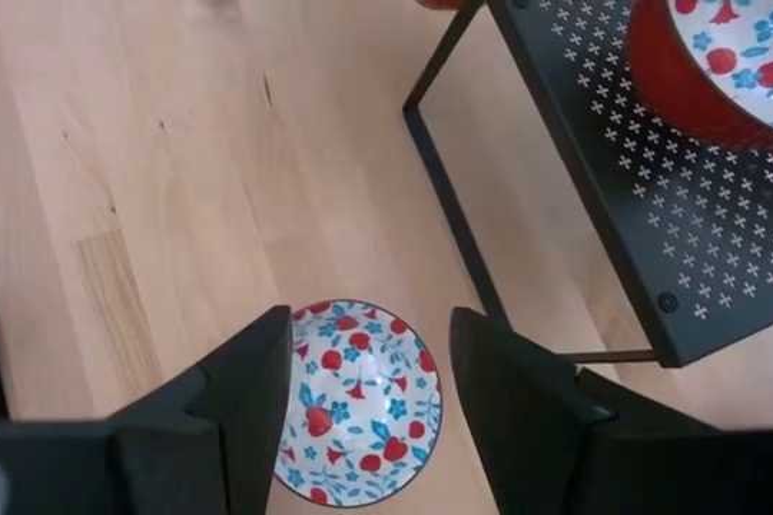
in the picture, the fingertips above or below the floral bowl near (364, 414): Above.
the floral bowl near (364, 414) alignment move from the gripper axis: Right by 1.2cm, down by 16.0cm.
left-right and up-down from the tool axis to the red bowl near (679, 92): Right by 14.1cm, up by 5.3cm.
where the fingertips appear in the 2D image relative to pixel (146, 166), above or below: Below.
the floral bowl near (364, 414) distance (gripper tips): 23.1cm.
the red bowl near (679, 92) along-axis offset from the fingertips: 11.7cm.
